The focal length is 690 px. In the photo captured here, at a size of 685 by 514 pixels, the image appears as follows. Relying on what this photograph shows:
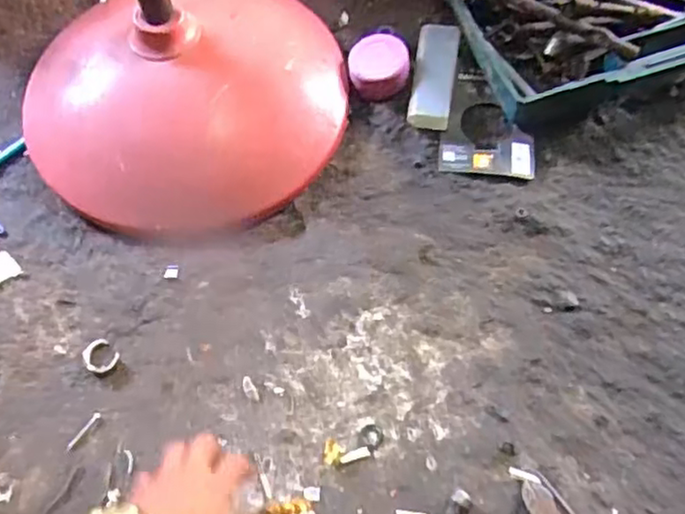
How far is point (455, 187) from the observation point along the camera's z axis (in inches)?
32.35

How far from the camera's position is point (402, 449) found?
694mm

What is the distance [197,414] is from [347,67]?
45.1 centimetres

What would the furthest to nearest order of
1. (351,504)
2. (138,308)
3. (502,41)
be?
(502,41) → (138,308) → (351,504)

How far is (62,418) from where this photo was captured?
2.362ft

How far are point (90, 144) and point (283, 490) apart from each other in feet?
1.43

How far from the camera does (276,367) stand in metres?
0.73

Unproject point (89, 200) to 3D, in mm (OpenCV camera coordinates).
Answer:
(-286, -64, 781)

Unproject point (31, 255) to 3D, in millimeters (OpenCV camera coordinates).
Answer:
(-358, -2, 796)

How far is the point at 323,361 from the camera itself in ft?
2.42

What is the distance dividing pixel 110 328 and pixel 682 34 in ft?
2.44

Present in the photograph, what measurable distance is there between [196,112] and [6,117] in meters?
0.27

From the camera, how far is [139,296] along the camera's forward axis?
0.76 meters

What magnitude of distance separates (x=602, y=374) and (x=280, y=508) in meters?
0.37

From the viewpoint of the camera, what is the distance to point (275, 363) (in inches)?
29.01

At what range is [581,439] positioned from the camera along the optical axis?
69.8cm

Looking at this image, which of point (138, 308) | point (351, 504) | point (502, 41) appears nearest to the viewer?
point (351, 504)

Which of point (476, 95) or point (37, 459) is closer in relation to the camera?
point (37, 459)

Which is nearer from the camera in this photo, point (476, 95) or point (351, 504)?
point (351, 504)

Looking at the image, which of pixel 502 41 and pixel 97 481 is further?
pixel 502 41

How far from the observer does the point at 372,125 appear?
2.817 ft

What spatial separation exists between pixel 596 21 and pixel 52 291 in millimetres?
702

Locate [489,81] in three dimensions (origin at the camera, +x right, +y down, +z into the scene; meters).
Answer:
(0.181, -0.216, 0.846)
